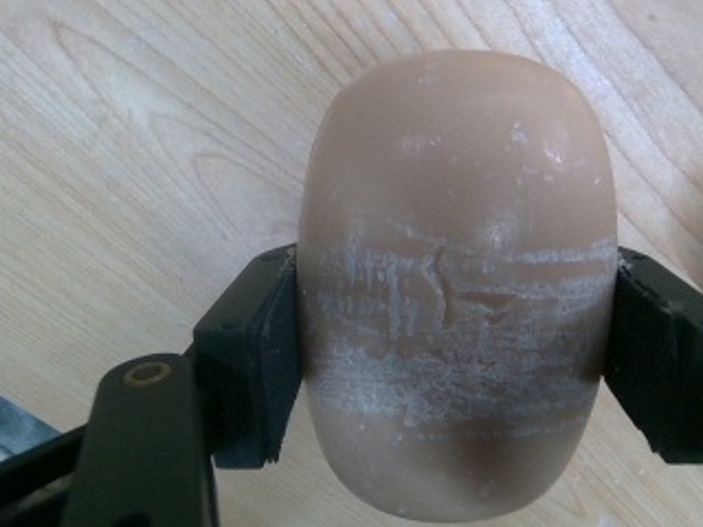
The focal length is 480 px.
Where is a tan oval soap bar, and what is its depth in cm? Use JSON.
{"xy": [455, 258], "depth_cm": 7.1}
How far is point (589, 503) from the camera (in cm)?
19.8
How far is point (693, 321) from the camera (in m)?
0.070
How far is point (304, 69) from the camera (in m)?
0.130
